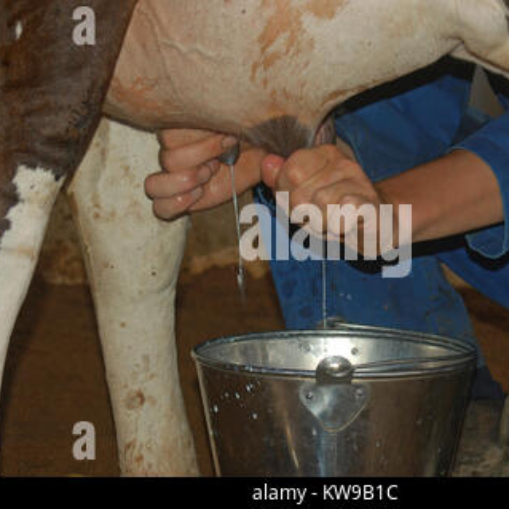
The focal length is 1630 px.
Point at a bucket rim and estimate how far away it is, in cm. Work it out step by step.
Position in the image: (428, 366)
Edges: (192, 350), (476, 353)
Apparent size = √((476 − 192)² + (353 − 350)²) = 284 px
True size ≈ 30.2 cm
Distance = focal length × true size / apparent size = 1630 × 30.2 / 284 = 173.3 cm
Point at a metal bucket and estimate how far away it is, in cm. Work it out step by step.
Position in the image: (334, 402)
Edges: (203, 402), (468, 396)
Apparent size = √((468 − 203)² + (402 − 396)²) = 265 px
True size ≈ 27.8 cm
Distance = focal length × true size / apparent size = 1630 × 27.8 / 265 = 171.0 cm
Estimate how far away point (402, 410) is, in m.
1.700
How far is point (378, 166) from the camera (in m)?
2.214
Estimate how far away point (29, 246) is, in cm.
166.0
